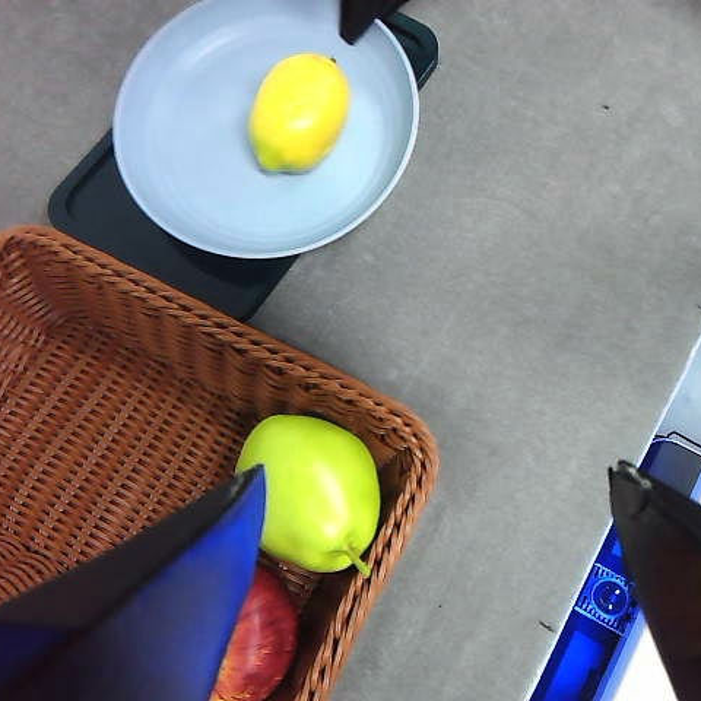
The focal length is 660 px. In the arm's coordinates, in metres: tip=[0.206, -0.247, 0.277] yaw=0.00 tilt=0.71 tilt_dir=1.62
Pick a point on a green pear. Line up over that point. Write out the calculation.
Green pear: pixel (320, 473)
Going straight down, the gripper lands at: (462, 558)
Gap right in the picture ≈ -0.066 m
Gap up in the picture ≈ 0.034 m
Picture right, in the arm's axes = (cos(yaw), sin(yaw)) = (cos(0.00), sin(0.00)) = (1.000, 0.000)
Picture up, in the arm's axes = (-sin(yaw), cos(yaw)) = (0.000, 1.000)
Move = gap right × picture right + gap up × picture up = -0.066 × (1.000, 0.000) + 0.034 × (0.000, 1.000) = (-0.066, 0.034) m
Target = tip + move = (0.206, -0.247) + (-0.066, 0.034) = (0.140, -0.213) m
Length of the move = √((-0.066)² + 0.034²) = 0.074 m
Lined up already (within 0.02 m)? 0.074 ≥ 0.02, so no
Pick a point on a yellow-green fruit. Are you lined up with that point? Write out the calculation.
Yellow-green fruit: pixel (304, 95)
Going straight down, the gripper lands at: (462, 558)
Gap right in the picture ≈ -0.092 m
Gap up in the picture ≈ 0.272 m
Picture right, in the arm's axes = (cos(yaw), sin(yaw)) = (cos(0.00), sin(0.00)) = (1.000, 0.000)
Picture up, in the arm's axes = (-sin(yaw), cos(yaw)) = (0.000, 1.000)
Move = gap right × picture right + gap up × picture up = -0.092 × (1.000, 0.000) + 0.272 × (0.000, 1.000) = (-0.092, 0.272) m
Target = tip + move = (0.206, -0.247) + (-0.092, 0.272) = (0.114, 0.025) m
Length of the move = √((-0.092)² + 0.272²) = 0.287 m
Lined up (within 0.02 m)? 0.287 ≥ 0.02, so no
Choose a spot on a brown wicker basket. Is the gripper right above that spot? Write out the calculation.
Brown wicker basket: pixel (116, 395)
Going straight down, the gripper lands at: (462, 558)
Gap right in the picture ≈ -0.210 m
Gap up in the picture ≈ 0.096 m
Picture right, in the arm's axes = (cos(yaw), sin(yaw)) = (cos(0.00), sin(0.00)) = (1.000, 0.000)
Picture up, in the arm's axes = (-sin(yaw), cos(yaw)) = (0.000, 1.000)
Move = gap right × picture right + gap up × picture up = -0.210 × (1.000, 0.000) + 0.096 × (0.000, 1.000) = (-0.210, 0.096) m
Target = tip + move = (0.206, -0.247) + (-0.210, 0.096) = (-0.004, -0.151) m
Length of the move = √((-0.210)² + 0.096²) = 0.231 m
Lined up (within 0.02 m)? 0.231 ≥ 0.02, so no
